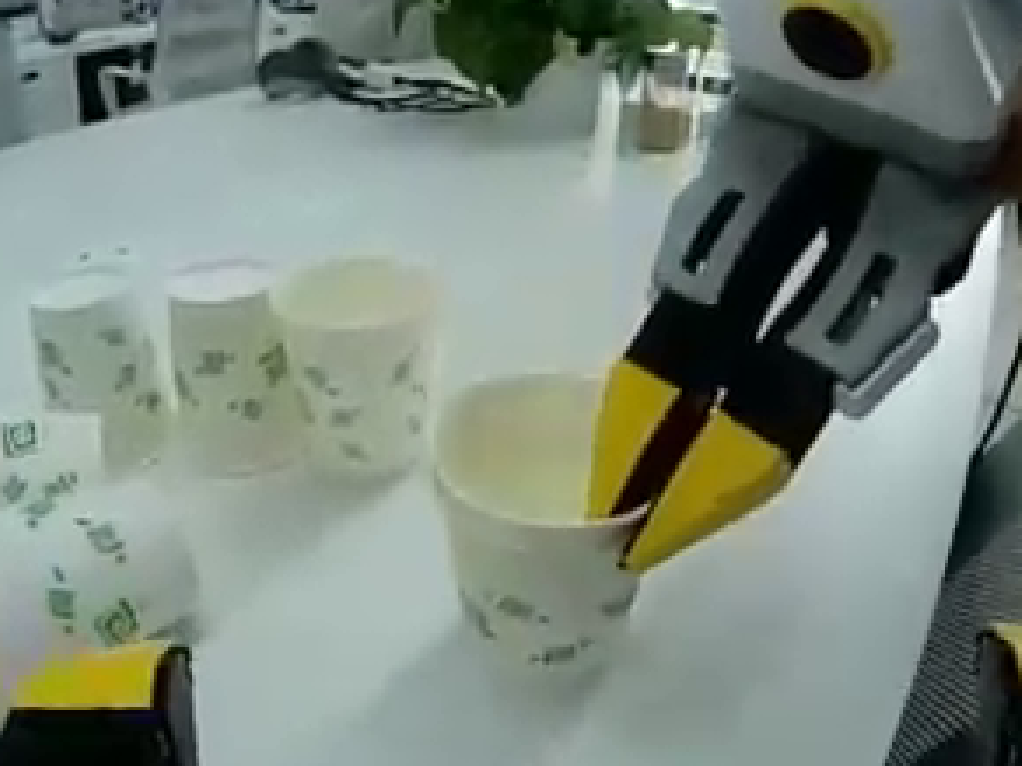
the cup seen at (348, 365) long side: 96 mm
depth of the cup seen at (348, 365): 276 mm
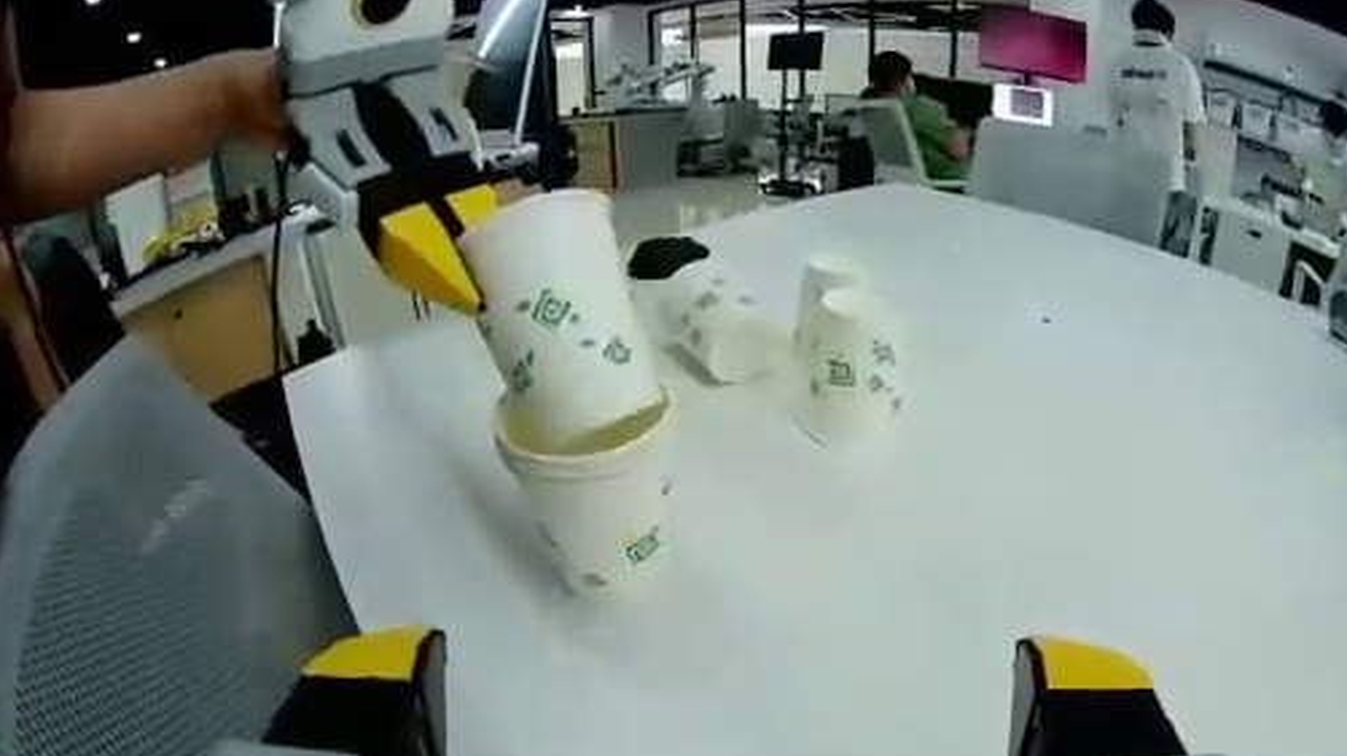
the white paper cup seen at (557, 321) long side: 85 mm
depth of the white paper cup seen at (557, 321): 187 mm
